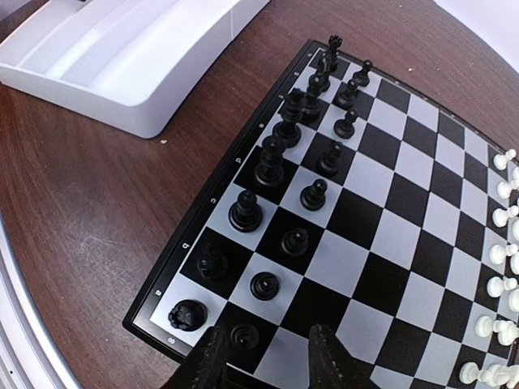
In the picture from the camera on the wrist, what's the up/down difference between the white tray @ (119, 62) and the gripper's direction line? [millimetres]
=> Up by 114 millimetres.
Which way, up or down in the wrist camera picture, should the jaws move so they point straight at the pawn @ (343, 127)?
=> Up.
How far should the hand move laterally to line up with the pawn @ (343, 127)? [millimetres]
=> Right by 53 millimetres.
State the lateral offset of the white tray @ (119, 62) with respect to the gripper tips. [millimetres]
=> Left by 143 millimetres.
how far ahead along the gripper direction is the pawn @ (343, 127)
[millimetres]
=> Roughly 123 millimetres.
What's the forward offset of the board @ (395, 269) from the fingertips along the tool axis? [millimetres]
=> Roughly 60 millimetres.
